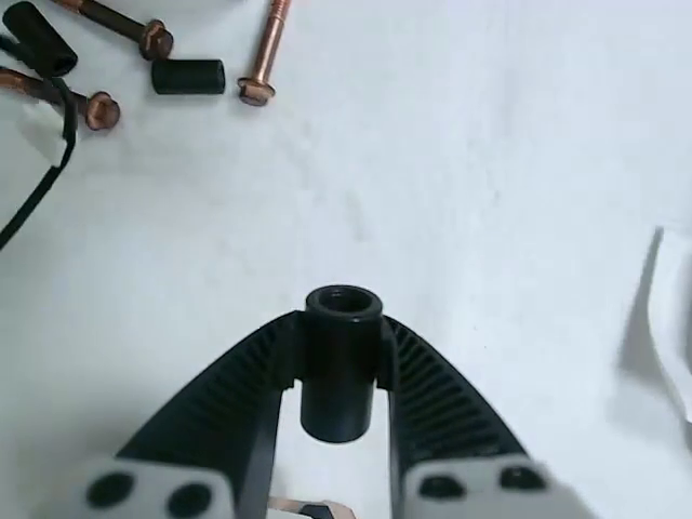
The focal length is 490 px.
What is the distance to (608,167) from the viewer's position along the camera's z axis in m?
0.273

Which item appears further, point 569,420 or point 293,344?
point 569,420

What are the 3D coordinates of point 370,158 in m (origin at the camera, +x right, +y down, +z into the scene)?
(0.008, -0.056, 0.267)

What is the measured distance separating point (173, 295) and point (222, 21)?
14.9 cm

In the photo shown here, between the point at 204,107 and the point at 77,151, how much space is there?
7.1 centimetres

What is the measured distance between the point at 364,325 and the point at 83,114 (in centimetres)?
20.9

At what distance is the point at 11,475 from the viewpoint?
269 mm

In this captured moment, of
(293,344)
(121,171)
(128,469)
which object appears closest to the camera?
(128,469)

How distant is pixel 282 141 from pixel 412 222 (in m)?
0.084

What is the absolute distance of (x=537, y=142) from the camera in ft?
0.888

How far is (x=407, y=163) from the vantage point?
26.8cm

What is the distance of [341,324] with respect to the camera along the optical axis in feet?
0.396

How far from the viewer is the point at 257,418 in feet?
0.304

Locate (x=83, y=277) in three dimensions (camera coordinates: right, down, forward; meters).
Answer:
(-0.147, 0.009, 0.263)

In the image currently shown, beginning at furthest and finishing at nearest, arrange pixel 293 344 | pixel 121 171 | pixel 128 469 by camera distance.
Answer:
pixel 121 171, pixel 293 344, pixel 128 469

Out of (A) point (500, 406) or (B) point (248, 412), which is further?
(A) point (500, 406)

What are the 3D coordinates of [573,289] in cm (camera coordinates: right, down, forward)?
(12.3, 1.7, 27.8)

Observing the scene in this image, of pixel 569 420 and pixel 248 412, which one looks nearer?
pixel 248 412

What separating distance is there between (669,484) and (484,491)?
29.1cm

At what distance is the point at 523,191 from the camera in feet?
0.894

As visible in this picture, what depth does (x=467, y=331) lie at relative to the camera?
0.910 feet

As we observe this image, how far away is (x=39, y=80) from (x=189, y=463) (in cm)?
25.1

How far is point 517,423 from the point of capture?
0.927 ft
